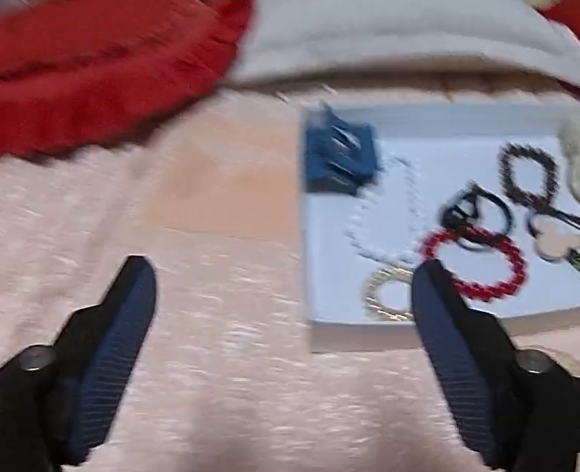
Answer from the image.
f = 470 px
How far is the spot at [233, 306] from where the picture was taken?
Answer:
28.3cm.
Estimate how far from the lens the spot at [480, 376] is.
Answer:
7.8cm.
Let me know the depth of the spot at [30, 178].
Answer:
37.6cm.
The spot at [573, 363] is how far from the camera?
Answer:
23.5cm.
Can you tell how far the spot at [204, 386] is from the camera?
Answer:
24.4cm.
